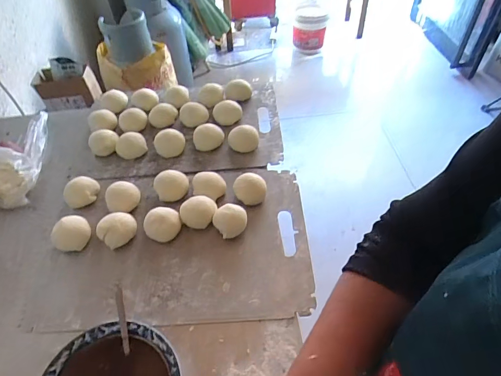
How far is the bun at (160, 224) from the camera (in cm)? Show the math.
Edge pixels: (143, 224), (181, 224)
True span ≈ 6.6 cm
Span in the image = 181 - 143 = 38 px
Focal length ≈ 360 px
Depth = focal length × true span / span in the image = 360 × 6.6 / 38 = 62.5 cm
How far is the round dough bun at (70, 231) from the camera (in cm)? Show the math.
Edge pixels: (50, 234), (91, 234)
True span ≈ 6.9 cm
Span in the image = 91 - 50 = 41 px
Depth = focal length × true span / span in the image = 360 × 6.9 / 41 = 60.6 cm
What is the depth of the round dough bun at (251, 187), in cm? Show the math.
Edge pixels: (233, 189), (266, 189)
True span ≈ 6.2 cm
Span in the image = 266 - 233 = 33 px
Depth = focal length × true span / span in the image = 360 × 6.2 / 33 = 67.6 cm
